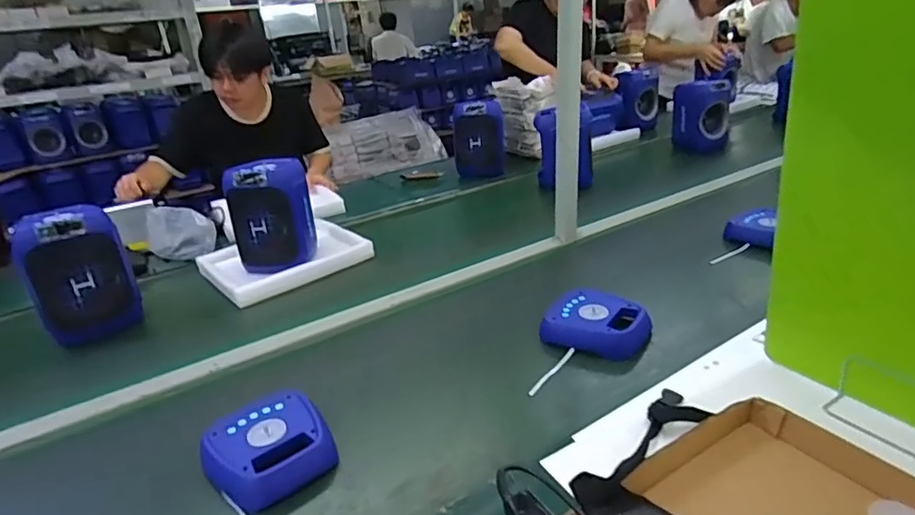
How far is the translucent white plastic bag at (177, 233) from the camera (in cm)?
142.7
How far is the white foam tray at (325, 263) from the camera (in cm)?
134.1
